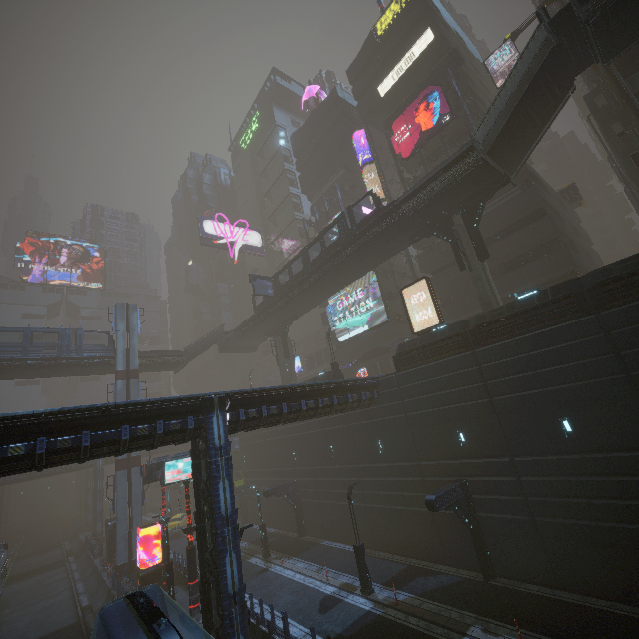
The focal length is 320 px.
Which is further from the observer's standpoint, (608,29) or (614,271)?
(608,29)

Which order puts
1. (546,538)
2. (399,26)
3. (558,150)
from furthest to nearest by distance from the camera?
(558,150)
(399,26)
(546,538)

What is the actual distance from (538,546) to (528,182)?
88.9ft

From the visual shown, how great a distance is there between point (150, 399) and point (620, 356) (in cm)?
2093

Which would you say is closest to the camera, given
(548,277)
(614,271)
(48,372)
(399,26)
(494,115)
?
(614,271)

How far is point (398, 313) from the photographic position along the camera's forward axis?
38250 mm

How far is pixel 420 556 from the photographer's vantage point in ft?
69.4

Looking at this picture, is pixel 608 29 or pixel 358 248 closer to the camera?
pixel 608 29

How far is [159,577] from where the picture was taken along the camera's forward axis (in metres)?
25.8

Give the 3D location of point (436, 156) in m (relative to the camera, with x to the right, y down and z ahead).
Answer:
(12.79, -17.80, 34.84)

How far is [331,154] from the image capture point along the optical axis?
1831 inches

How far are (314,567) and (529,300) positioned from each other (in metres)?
23.2

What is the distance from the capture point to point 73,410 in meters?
13.0

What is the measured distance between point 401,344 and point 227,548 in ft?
53.9

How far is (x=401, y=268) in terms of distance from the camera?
42.0 meters

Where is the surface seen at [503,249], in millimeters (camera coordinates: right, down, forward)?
(16090, -6148, 27906)

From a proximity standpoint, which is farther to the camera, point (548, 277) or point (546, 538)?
point (548, 277)

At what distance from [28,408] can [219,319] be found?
51.6 metres

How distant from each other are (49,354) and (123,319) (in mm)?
7356

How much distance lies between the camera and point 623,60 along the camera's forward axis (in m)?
21.8

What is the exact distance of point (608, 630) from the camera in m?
12.4

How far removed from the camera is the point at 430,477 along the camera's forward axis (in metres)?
20.8

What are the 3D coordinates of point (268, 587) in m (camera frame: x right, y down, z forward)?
(-3.48, 18.14, 21.62)
